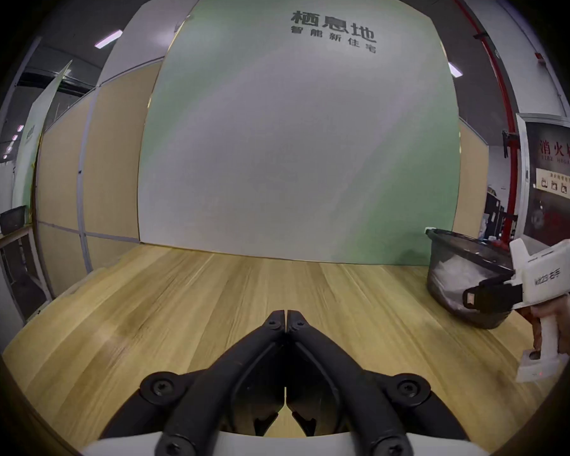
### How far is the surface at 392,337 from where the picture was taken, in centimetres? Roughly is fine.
23 centimeters or so.

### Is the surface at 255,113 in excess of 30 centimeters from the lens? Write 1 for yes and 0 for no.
1

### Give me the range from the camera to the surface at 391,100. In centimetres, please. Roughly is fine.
The surface at 391,100 sits about 41 centimeters away.

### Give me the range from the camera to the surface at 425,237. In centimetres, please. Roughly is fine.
Maybe 51 centimeters.

